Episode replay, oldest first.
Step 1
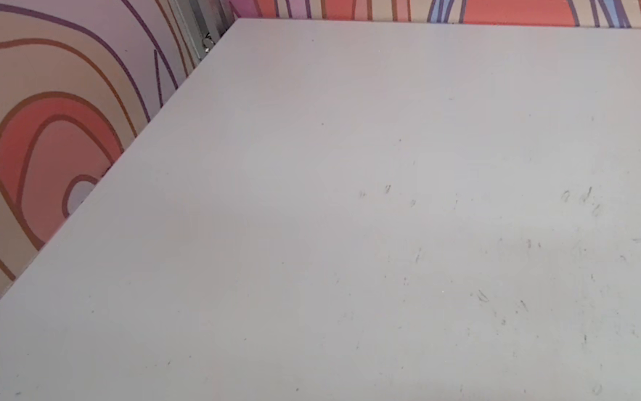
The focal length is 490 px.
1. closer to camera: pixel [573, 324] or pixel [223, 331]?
Should be pixel [573, 324].
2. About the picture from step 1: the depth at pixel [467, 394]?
Estimated at 17.5 centimeters.
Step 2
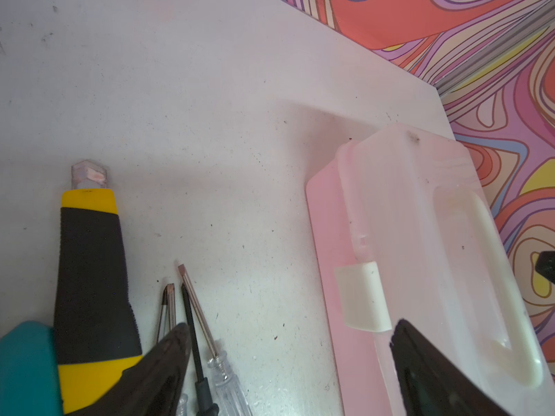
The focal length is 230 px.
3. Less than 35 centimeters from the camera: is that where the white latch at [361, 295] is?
yes
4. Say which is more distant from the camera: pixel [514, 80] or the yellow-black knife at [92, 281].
Farther: pixel [514, 80]
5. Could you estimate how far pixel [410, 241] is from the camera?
I'd estimate 16.5 centimeters.
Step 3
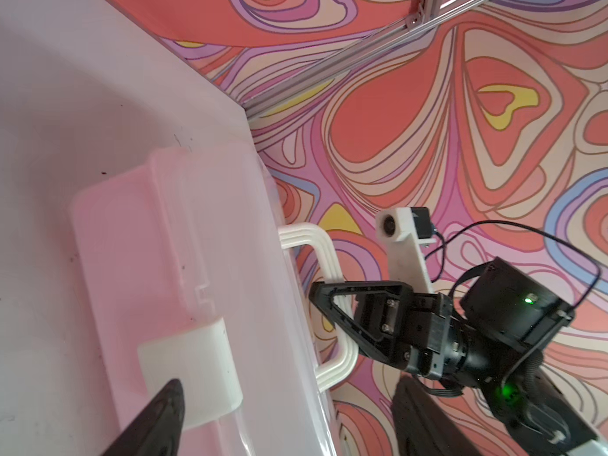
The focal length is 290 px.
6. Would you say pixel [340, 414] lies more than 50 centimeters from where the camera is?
yes
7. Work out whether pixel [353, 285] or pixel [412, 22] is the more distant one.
Pixel [412, 22] is farther.
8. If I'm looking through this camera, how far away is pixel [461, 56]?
64.9 centimeters from the camera.
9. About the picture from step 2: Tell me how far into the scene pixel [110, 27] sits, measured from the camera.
Around 22.3 centimeters.
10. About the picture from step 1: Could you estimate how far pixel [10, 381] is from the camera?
About 23.3 centimeters.
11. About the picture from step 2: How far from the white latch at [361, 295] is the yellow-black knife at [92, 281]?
I'd say 18.5 centimeters.
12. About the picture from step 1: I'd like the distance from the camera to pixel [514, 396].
16.9 centimeters or so.
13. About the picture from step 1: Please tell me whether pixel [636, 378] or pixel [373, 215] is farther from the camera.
I think pixel [373, 215].
